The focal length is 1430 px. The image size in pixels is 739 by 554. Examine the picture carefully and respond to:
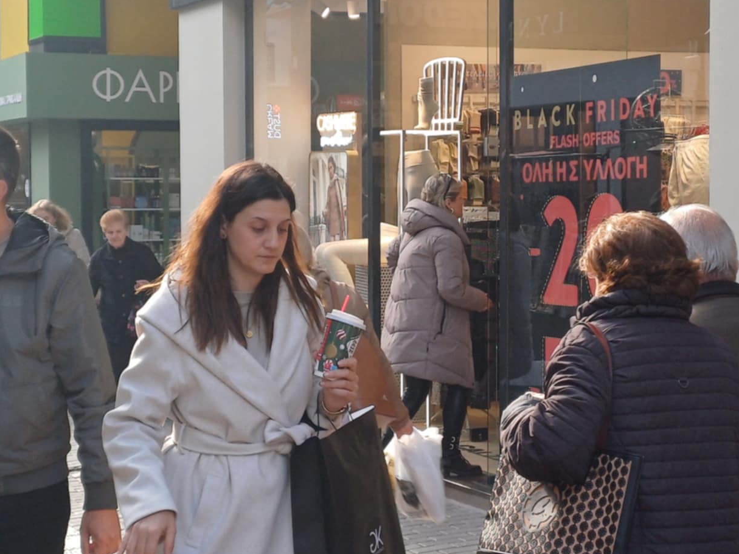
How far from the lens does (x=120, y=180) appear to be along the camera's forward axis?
17706mm

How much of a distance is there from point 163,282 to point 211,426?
1.39 feet

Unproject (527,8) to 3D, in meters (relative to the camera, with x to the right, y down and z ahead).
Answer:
(0.94, -1.60, 8.52)

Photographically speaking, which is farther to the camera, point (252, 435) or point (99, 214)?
point (99, 214)

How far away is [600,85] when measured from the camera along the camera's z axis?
7844mm

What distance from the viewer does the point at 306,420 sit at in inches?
142

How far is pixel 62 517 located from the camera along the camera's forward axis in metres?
4.19

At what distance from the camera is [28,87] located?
16.8 metres

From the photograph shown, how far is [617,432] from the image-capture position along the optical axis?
9.92ft

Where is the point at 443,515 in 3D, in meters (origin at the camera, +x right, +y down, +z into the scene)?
(0.22, 0.72, 4.31)

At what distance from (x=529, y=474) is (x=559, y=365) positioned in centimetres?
24

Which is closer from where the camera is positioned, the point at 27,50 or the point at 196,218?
the point at 196,218

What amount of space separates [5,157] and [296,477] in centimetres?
134

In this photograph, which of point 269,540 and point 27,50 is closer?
point 269,540

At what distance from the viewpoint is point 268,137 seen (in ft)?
39.4

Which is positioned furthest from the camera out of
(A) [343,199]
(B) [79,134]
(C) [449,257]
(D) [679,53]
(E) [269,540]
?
(B) [79,134]

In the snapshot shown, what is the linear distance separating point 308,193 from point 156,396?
26.5 ft

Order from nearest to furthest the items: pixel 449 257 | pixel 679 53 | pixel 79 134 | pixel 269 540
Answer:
1. pixel 269 540
2. pixel 679 53
3. pixel 449 257
4. pixel 79 134

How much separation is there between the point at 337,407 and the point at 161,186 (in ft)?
48.5

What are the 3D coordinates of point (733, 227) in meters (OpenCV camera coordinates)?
(1.53, -0.21, 6.03)

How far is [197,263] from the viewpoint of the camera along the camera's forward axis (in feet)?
11.8

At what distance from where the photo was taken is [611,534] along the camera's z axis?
2.96 m

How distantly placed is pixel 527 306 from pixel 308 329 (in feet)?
16.7
